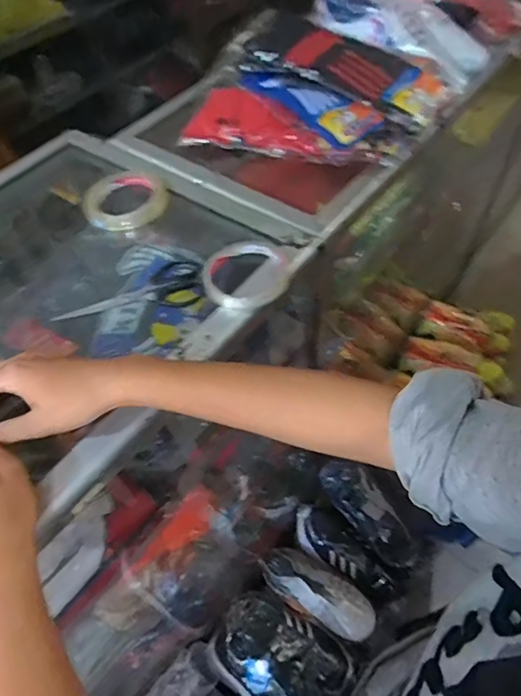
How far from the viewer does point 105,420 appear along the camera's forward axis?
16.09 inches

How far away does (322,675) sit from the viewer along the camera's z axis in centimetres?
93.2

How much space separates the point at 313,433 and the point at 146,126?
22.77 inches

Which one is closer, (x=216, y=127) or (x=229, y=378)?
(x=229, y=378)

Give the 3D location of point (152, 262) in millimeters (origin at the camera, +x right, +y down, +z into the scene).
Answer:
(-137, -109, 599)

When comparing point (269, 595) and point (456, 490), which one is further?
point (269, 595)

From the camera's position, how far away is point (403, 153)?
61.7cm

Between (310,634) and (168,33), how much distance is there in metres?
2.147

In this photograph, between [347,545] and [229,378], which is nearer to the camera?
[229,378]

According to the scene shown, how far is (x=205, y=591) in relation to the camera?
3.251 ft

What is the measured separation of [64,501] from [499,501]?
30.9 cm

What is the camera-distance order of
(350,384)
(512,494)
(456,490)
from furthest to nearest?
1. (350,384)
2. (456,490)
3. (512,494)

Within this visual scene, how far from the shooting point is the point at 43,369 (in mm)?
359

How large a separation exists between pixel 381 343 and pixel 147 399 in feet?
3.670

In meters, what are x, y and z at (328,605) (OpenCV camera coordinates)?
(0.136, 0.513, 0.946)

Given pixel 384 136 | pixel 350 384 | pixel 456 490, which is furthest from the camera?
pixel 384 136

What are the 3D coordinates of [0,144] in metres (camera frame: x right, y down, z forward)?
(-0.796, -0.623, 1.444)

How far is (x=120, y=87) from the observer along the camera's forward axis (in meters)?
2.066

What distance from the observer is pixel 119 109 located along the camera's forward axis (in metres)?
2.138

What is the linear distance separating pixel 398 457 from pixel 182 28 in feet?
6.998

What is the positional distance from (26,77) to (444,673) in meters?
1.958

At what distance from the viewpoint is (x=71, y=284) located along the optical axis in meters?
0.608

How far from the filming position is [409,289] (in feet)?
4.670
